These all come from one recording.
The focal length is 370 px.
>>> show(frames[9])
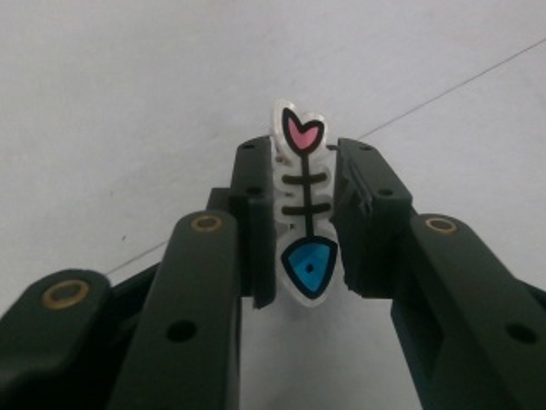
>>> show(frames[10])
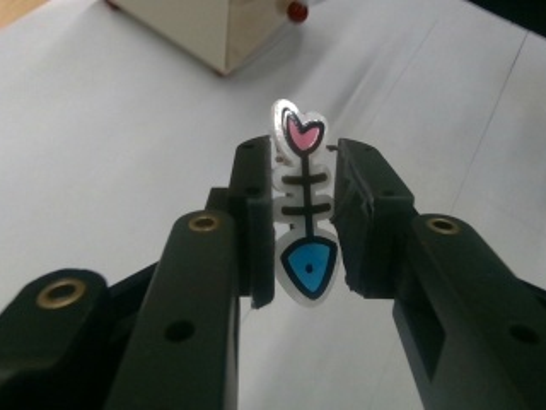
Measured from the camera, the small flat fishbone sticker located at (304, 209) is 11 centimeters away.
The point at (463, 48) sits 38 centimeters from the camera.
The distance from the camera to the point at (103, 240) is 25 centimeters.
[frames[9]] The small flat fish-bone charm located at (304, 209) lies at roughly 10 centimeters from the camera.
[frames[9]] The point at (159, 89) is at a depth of 12 centimeters.
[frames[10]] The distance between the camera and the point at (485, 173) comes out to 32 centimeters.
